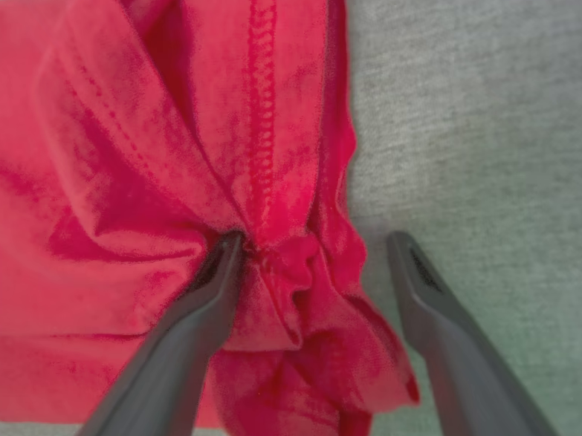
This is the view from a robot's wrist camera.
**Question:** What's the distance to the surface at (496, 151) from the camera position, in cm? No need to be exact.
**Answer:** Roughly 8 cm.

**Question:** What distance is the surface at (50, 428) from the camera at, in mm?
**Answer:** Roughly 143 mm.

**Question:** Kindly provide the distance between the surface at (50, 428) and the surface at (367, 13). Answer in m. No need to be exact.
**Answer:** Roughly 0.18 m.

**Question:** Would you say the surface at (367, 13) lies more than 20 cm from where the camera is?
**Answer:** No.

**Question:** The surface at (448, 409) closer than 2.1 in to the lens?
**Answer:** No.

